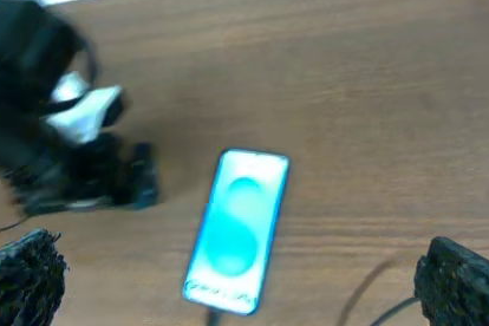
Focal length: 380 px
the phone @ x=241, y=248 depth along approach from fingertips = 0.217 m
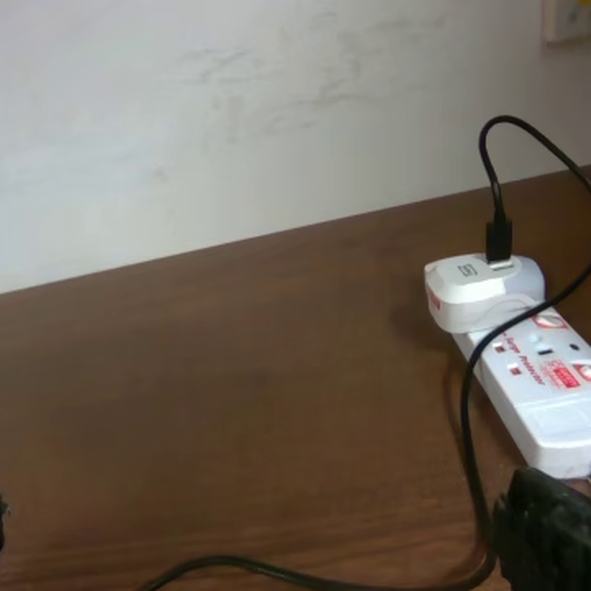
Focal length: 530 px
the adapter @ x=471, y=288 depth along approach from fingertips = 0.241 m
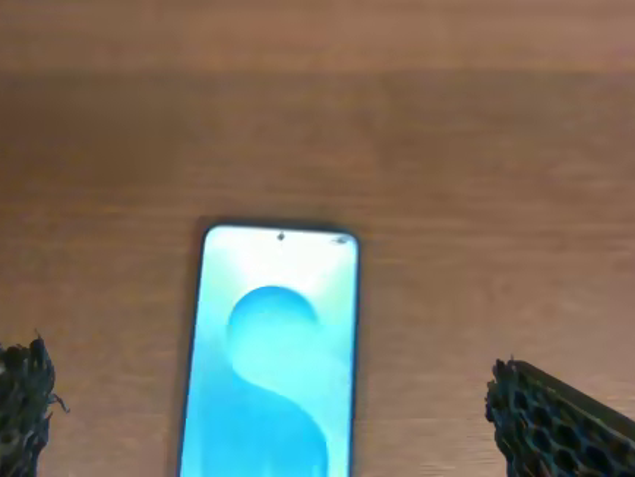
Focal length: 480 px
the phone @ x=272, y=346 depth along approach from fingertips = 0.104 m
